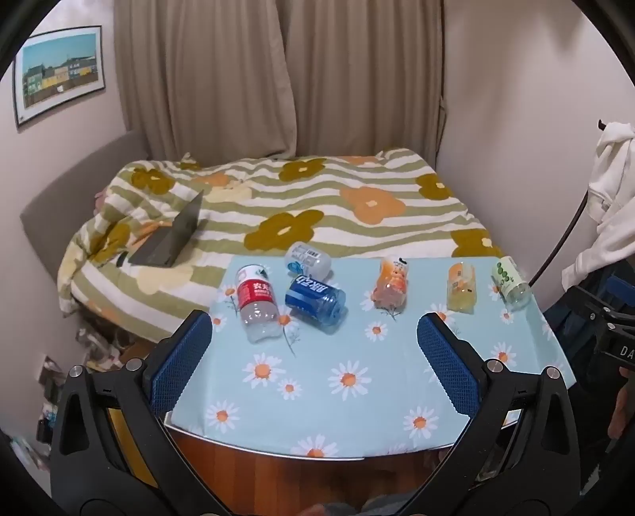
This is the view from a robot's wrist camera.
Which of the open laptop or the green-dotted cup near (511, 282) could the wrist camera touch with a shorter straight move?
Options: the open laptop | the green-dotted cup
the green-dotted cup
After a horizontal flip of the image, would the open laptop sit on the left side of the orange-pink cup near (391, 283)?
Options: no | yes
no
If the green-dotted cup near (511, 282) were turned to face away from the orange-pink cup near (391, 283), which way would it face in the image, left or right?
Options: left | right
right
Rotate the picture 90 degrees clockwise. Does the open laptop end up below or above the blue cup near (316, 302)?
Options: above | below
above
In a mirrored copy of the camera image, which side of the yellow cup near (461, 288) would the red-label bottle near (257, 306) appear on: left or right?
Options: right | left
right
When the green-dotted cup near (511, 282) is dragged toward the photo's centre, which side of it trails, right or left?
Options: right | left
right
